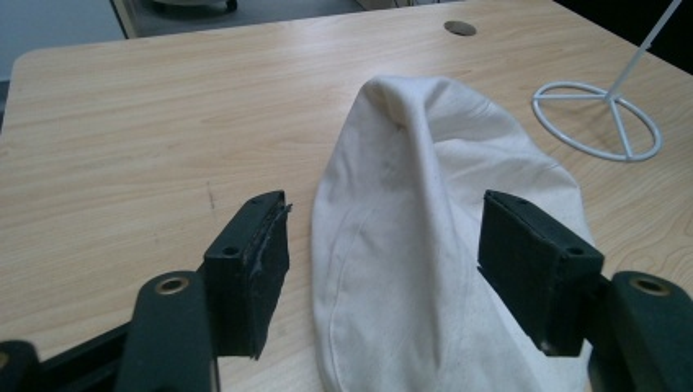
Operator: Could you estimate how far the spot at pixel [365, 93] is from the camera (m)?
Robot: 0.253 meters
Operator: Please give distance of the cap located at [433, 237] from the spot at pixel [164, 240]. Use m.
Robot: 0.192 meters
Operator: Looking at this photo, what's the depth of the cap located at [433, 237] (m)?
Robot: 0.172 meters
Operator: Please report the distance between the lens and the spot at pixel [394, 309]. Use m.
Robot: 0.189 meters
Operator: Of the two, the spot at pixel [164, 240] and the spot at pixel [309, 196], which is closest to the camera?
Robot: The spot at pixel [164, 240]
